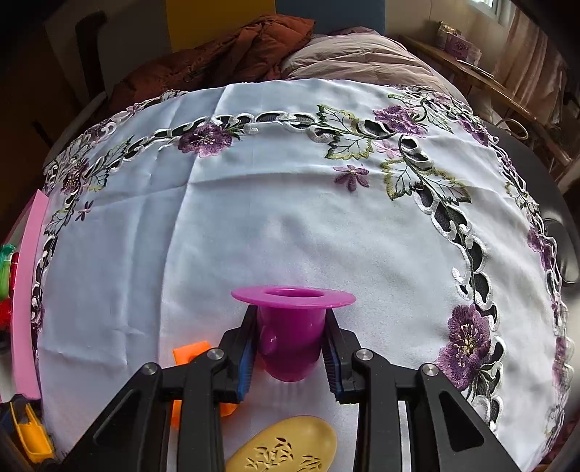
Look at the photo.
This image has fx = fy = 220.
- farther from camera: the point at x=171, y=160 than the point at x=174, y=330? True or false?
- True.
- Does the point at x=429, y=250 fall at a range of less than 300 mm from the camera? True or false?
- True.
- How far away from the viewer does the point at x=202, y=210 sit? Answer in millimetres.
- 153 mm.
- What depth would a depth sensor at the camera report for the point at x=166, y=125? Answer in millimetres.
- 209 mm.
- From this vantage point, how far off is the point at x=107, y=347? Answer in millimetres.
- 109 mm.
